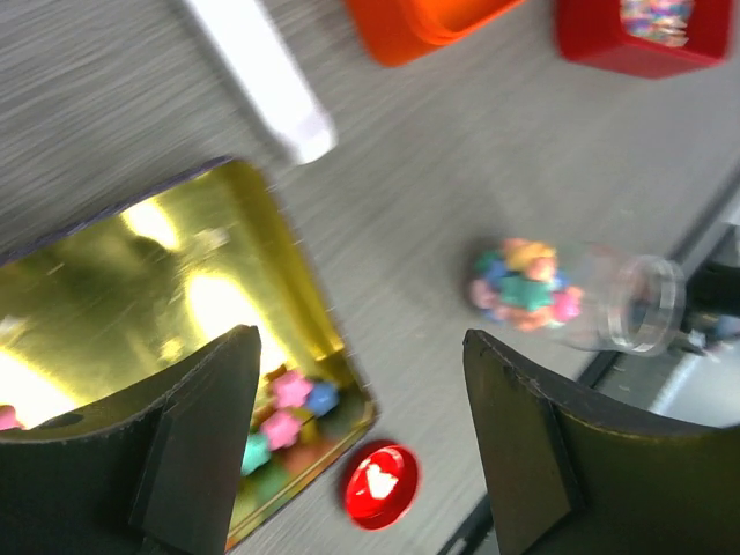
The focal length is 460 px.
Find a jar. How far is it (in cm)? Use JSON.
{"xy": [590, 297], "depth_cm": 28.3}
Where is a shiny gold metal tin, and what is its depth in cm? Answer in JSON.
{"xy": [111, 300], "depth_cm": 22.9}
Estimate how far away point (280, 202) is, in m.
0.272
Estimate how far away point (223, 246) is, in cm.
25.3
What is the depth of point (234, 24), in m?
0.224
